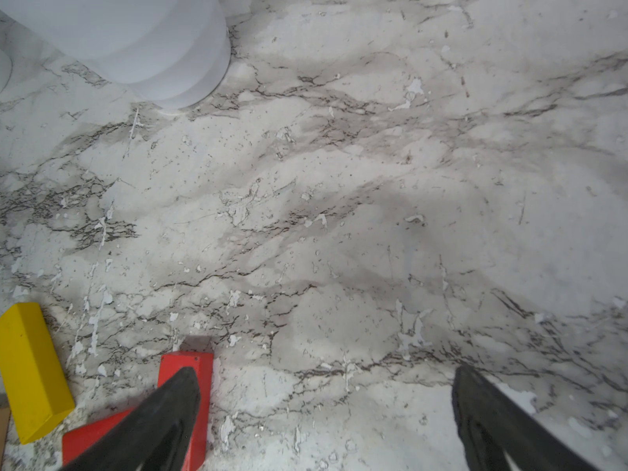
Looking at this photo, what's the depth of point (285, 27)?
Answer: 23 centimetres
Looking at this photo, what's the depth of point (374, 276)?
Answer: 17 centimetres
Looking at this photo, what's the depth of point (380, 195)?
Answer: 18 centimetres
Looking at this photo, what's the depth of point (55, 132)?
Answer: 27 centimetres
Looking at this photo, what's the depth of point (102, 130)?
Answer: 25 centimetres
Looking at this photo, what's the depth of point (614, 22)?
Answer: 17 centimetres
